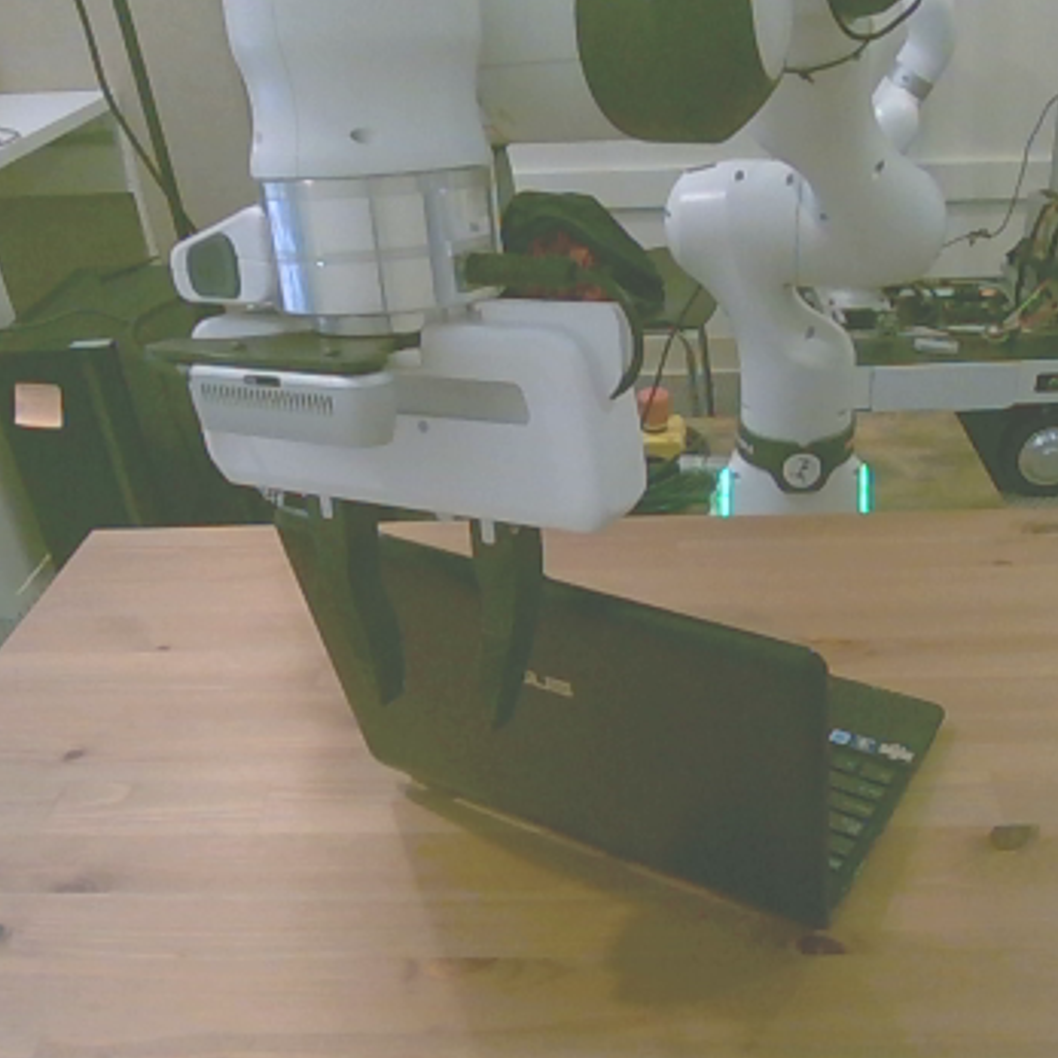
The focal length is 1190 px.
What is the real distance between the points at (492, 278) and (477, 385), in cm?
3.7
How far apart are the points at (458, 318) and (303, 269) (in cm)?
5.5
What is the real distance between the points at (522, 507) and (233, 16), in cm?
18.5
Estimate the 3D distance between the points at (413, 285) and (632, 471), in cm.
9.9
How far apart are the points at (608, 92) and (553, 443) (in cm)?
13.4
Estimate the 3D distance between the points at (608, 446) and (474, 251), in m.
0.084
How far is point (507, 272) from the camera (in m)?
0.410
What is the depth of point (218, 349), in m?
0.474
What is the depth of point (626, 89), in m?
0.428
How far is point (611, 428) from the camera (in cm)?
41.0
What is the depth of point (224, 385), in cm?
48.3
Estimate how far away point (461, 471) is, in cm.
43.7
